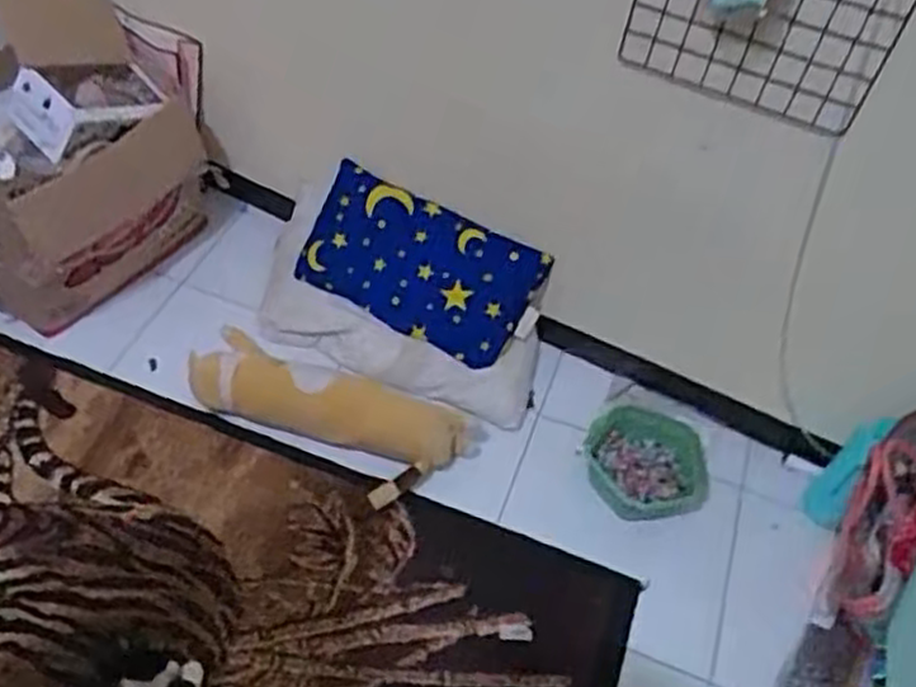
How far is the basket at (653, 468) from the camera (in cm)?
154.8
